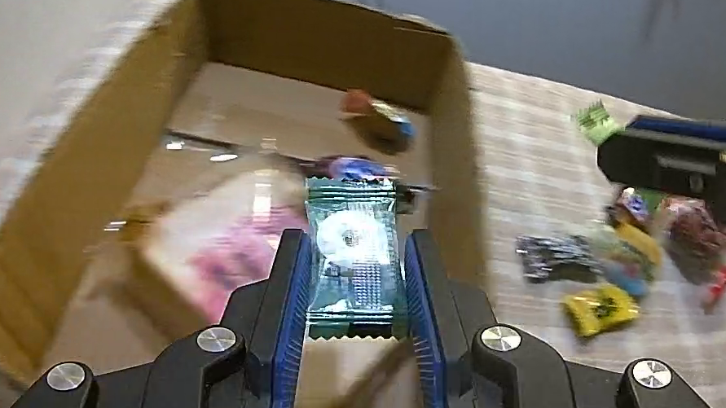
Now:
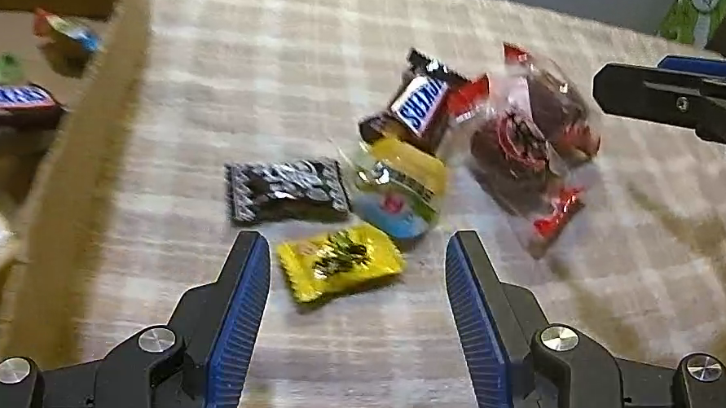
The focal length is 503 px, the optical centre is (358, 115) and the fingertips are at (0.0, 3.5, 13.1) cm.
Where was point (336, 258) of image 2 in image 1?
[601, 307]
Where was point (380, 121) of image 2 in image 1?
[616, 210]
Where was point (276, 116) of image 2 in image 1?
[539, 201]
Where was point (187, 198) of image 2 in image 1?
[499, 261]
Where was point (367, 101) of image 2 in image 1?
[594, 192]
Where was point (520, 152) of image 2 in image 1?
[703, 237]
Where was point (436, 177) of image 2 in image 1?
[654, 252]
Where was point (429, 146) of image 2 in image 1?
[647, 230]
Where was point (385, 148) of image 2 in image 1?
[623, 231]
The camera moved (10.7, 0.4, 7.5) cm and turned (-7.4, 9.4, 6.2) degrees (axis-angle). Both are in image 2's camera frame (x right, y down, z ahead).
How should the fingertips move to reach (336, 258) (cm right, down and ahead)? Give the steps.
Match in image 1: (601, 307)
Lens distortion: too large to triangulate
Depth ~ 18.7 cm
Right of the camera ~ -0.9 cm
Down from the camera ~ 5.5 cm
Offset = (right, down, depth) - fingertips = (-0.9, 5.5, 18.7) - (0.0, 3.5, 13.1) = (-0.9, 2.0, 5.6) cm
Between the fingers? no
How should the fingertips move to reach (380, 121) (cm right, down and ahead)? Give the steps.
Match in image 1: (616, 210)
Lens distortion: too large to triangulate
Depth ~ 23.5 cm
Right of the camera = (x - centre x) * depth / focal length = (380 - 358) * 23.5 / 503 = 1.0 cm
Down from the camera = (y - centre y) * depth / focal length = (121 - 115) * 23.5 / 503 = 0.3 cm
Offset = (right, down, depth) - fingertips = (1.0, 0.3, 23.5) - (0.0, 3.5, 13.1) = (1.0, -3.2, 10.4) cm
Between the fingers? no
